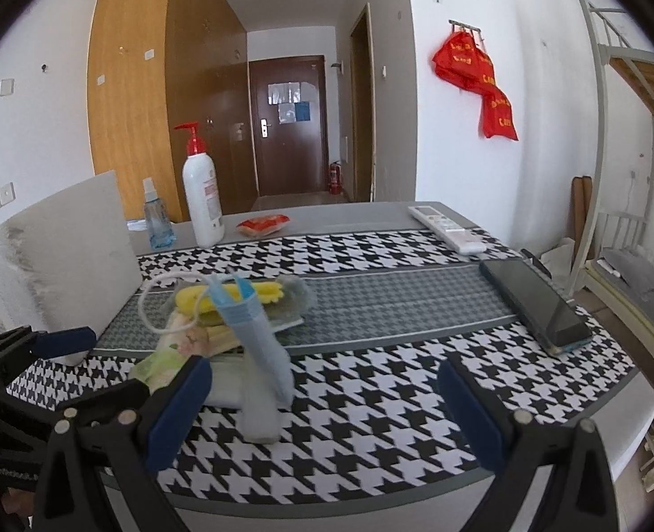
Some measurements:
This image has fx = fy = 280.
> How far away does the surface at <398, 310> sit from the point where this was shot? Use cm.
25.0 centimetres.
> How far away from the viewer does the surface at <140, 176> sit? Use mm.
1231 millimetres.
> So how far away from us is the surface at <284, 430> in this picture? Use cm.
14.7 centimetres.
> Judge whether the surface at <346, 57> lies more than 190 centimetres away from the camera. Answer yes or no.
Yes.
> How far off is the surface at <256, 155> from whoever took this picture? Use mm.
3551 millimetres.
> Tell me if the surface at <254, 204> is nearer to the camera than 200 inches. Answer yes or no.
Yes.
